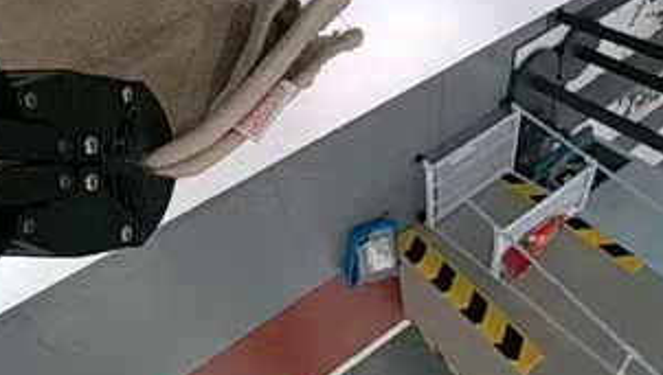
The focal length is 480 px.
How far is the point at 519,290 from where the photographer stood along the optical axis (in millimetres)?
1965

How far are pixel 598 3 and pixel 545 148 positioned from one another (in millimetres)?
754

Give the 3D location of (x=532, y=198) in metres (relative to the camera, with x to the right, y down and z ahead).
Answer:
(0.966, 0.051, 2.287)

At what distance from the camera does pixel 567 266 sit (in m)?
2.033

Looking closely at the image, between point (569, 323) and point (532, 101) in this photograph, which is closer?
point (569, 323)

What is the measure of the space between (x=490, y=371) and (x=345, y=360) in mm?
959

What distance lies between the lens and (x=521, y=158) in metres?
2.504

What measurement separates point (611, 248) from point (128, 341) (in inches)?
78.23

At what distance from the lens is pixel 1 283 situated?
0.384m

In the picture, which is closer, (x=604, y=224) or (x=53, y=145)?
(x=53, y=145)

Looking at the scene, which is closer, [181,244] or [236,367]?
[181,244]

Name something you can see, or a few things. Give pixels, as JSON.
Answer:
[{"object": "small white label", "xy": [268, 108]}]

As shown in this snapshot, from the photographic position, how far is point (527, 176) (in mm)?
2447

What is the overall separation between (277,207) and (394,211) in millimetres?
658

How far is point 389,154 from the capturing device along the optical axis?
76.60 inches

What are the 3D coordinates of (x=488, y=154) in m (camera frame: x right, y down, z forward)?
(0.722, -0.154, 2.183)

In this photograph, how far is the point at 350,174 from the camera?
1884mm

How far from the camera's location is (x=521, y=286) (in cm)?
198.7
